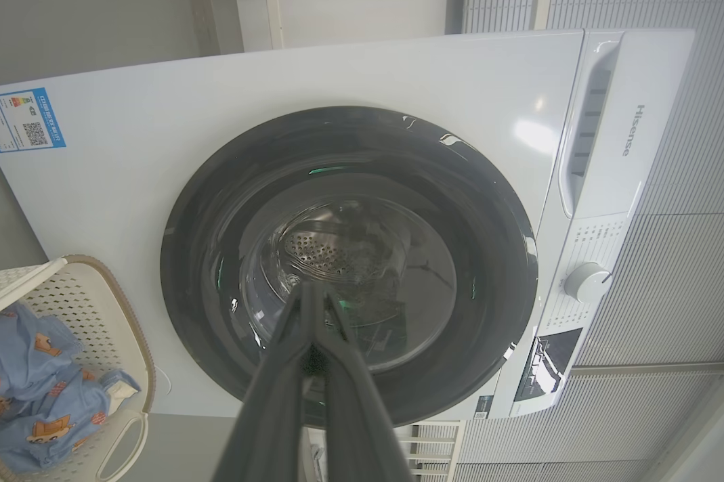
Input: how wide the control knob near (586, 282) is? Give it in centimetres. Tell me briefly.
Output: The width of the control knob near (586, 282) is 5.1 cm.
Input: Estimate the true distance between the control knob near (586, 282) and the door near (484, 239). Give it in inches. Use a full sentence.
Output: The vector from the control knob near (586, 282) to the door near (484, 239) has a length of 6.8 in.
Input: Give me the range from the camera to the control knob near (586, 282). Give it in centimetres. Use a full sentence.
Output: In camera coordinates, the control knob near (586, 282) has a depth of 43.0 cm.
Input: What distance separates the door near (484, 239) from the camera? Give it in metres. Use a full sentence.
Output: The door near (484, 239) has a depth from the camera of 0.384 m.
